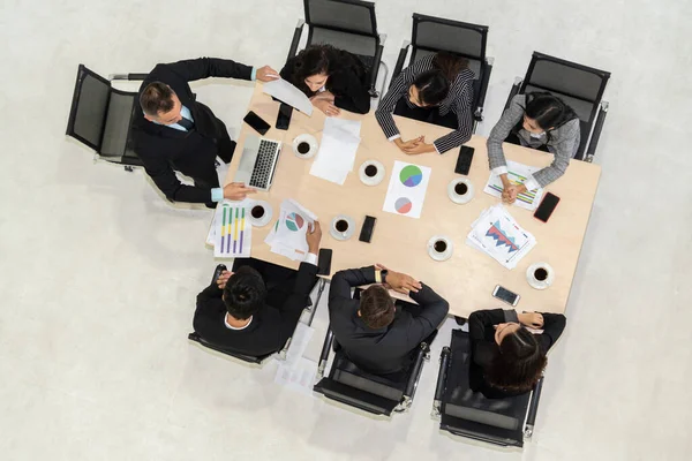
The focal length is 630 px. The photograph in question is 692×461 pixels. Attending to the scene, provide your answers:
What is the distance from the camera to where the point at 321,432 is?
3854 mm

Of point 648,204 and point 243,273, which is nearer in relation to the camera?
point 243,273

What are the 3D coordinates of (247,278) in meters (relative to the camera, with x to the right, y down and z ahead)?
(-0.47, 0.23, 2.96)

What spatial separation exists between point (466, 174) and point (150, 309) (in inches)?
87.8

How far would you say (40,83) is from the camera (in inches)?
176

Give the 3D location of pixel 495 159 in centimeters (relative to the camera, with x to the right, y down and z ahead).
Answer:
(77, -37, 324)

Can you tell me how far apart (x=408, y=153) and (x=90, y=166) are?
7.70 ft

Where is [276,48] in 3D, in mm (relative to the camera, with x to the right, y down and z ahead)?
(-492, -1280, 4410)

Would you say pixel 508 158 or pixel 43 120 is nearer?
pixel 508 158

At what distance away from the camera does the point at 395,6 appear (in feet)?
14.4

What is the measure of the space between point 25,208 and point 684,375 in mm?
4374

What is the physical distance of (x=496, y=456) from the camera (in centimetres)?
373

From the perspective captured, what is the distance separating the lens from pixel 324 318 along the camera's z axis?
13.1ft

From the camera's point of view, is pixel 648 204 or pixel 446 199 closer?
pixel 446 199

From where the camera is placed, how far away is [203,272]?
4.14 metres

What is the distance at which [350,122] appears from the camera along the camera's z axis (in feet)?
11.2

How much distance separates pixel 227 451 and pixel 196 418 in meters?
0.28

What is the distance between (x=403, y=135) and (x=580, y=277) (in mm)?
1504

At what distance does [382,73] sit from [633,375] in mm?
2463

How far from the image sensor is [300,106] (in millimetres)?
3352

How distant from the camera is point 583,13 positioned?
13.9 feet
